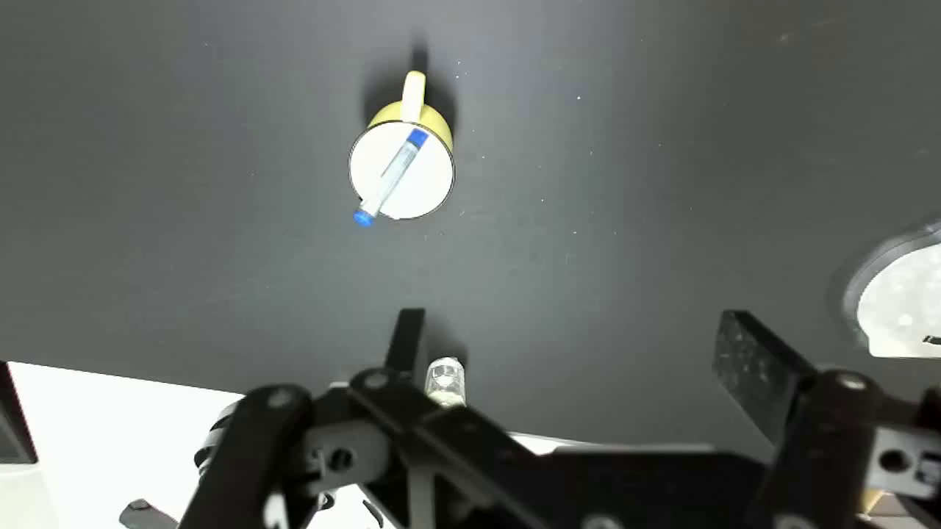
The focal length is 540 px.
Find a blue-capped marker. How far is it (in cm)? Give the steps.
Location: (370, 204)
Edge pixels: (359, 224), (421, 130)
Apparent size = √((421 - 359)² + (224 - 130)²) = 113 px
Real size ≈ 10.3 cm
Distance = focal length × real size / apparent size = 540 × 10.3 / 113 = 49.2 cm
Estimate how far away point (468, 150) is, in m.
0.562
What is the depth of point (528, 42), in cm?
50.6
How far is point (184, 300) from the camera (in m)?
0.668
